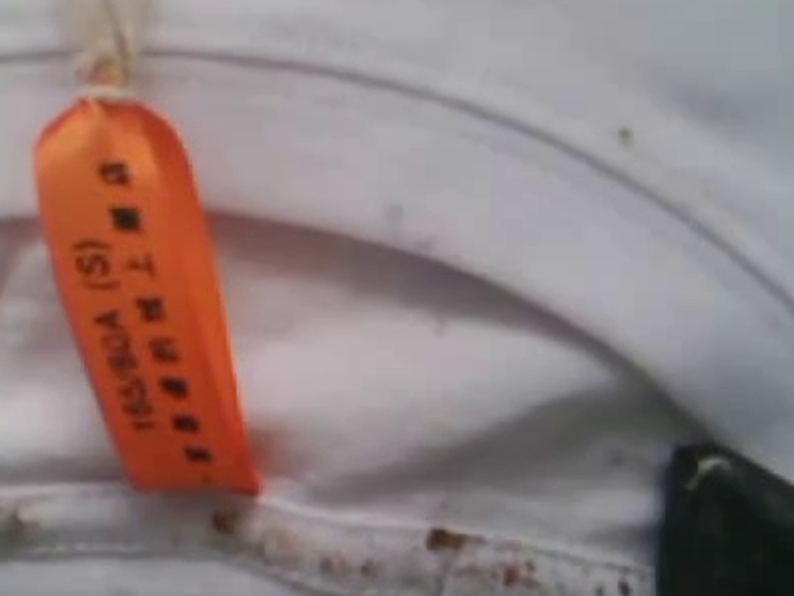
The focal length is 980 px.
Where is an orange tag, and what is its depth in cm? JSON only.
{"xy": [125, 223], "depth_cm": 10.0}
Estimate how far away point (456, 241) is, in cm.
11.6
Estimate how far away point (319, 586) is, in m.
0.12
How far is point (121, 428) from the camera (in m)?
0.11
